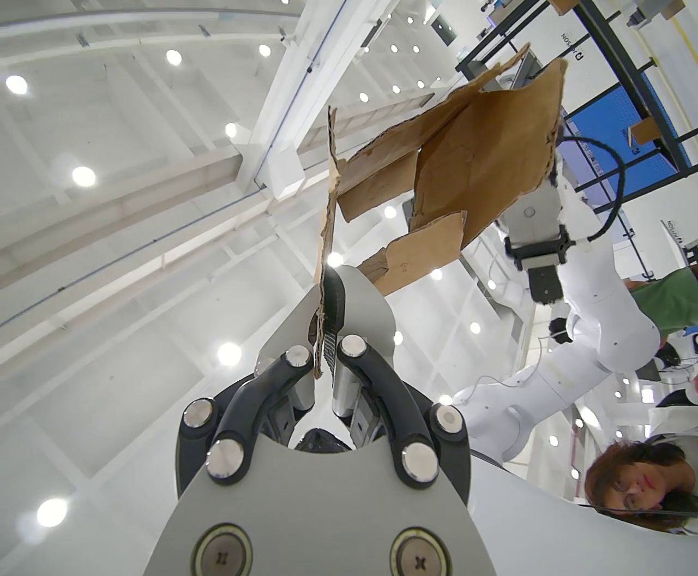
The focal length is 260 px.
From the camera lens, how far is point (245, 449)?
0.197 ft

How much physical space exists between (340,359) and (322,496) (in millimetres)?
38

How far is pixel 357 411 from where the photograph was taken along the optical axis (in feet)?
0.286

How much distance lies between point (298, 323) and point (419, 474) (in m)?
0.065

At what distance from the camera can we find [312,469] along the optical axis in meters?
0.058

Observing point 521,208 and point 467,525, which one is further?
point 521,208

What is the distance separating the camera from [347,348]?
8.6 cm

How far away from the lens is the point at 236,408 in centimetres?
6.9

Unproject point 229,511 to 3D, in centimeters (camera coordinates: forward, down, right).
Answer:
(5.0, 4.5, -2.0)

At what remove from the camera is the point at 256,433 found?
66mm

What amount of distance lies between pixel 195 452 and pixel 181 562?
0.076 feet

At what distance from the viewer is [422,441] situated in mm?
61

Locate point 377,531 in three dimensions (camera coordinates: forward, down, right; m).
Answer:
(0.048, 0.047, 0.008)

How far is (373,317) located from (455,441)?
0.163ft

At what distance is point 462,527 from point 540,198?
0.262 metres

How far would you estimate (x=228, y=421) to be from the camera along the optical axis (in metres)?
0.066

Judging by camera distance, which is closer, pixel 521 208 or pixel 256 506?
pixel 256 506

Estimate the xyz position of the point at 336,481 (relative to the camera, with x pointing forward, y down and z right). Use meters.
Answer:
(0.055, 0.043, 0.001)

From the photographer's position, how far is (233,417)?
0.220 ft

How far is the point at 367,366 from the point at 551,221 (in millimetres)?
240

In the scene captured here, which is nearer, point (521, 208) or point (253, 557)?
point (253, 557)
